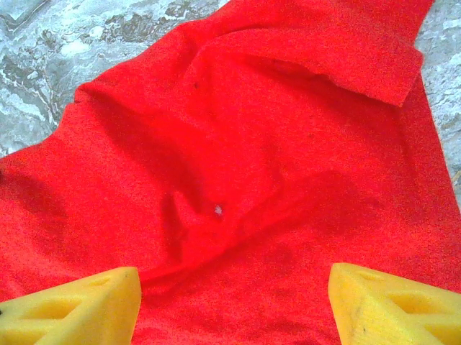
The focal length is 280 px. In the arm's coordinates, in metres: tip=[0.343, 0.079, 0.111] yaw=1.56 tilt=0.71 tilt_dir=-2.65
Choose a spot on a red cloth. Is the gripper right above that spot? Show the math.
Red cloth: pixel (261, 151)
Going straight down, the gripper lands at: (289, 250)
Gap right in the picture ~ -0.014 m
Gap up in the picture ~ 0.065 m
Picture right, in the arm's axes = (cos(yaw), sin(yaw)) = (cos(1.56), sin(1.56)) = (0.011, 1.000)
Picture up, in the arm's axes = (-sin(yaw), cos(yaw)) = (-1.000, 0.011)
Move = gap right * picture right + gap up * picture up = -0.014 * (0.011, 1.000) + 0.065 * (-1.000, 0.011) = (-0.065, -0.013) m
Goal = tip + move = (0.343, 0.079) + (-0.065, -0.013) = (0.278, 0.066) m
Distance to move = sqrt((-0.065)**2 + (-0.013)**2) = 0.066 m
Lined up (within 0.02 m)? 0.066 >= 0.02, so no
